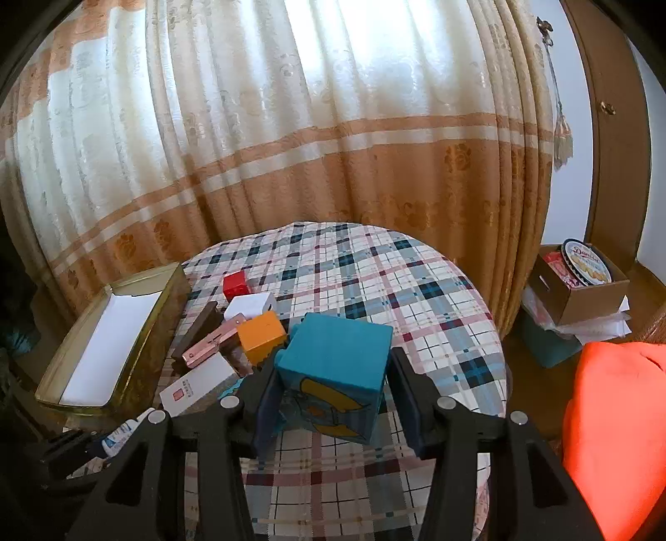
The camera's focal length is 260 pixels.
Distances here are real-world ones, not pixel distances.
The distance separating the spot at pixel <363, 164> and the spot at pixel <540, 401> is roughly 88.4 centimeters.
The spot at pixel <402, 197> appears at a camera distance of 59.2 centimeters.
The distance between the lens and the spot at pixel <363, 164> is 48.4 centimeters.
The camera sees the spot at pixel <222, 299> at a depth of 33.7 centimeters.
